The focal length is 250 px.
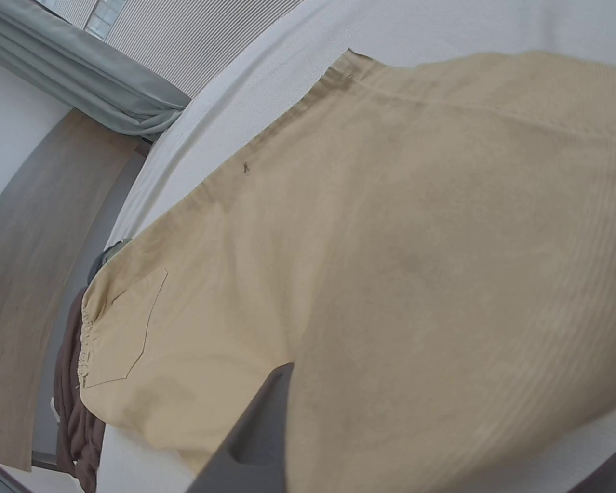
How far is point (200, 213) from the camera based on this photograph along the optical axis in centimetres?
25.4

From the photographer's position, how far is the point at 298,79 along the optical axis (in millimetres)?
255

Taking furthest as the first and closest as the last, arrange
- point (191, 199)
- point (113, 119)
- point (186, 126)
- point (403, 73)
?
point (113, 119) > point (186, 126) > point (191, 199) > point (403, 73)

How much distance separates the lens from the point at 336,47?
0.767 ft

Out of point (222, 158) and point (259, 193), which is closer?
point (259, 193)

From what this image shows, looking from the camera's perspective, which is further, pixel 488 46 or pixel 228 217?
pixel 228 217

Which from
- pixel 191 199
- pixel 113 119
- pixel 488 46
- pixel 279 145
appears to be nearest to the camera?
pixel 488 46

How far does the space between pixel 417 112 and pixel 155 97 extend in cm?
123.9

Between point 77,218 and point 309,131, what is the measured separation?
1050 mm

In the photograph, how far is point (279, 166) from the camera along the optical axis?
0.663 ft

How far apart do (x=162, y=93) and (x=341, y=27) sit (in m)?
1.062

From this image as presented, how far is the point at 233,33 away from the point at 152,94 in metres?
0.453

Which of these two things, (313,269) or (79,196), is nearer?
(313,269)

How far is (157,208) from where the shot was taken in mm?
422

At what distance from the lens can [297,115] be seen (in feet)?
0.689

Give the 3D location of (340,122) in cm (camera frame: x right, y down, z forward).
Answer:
(2.5, -9.3, 17.6)

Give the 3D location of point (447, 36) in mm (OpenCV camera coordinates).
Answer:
(102, -150, 131)

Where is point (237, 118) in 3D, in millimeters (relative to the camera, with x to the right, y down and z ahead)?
(-103, -187, 332)

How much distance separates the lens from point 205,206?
0.252 m

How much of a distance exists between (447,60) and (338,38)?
0.178m

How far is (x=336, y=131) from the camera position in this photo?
6.86 inches

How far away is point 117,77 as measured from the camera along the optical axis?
76.6 cm

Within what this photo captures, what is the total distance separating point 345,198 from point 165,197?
40.1cm
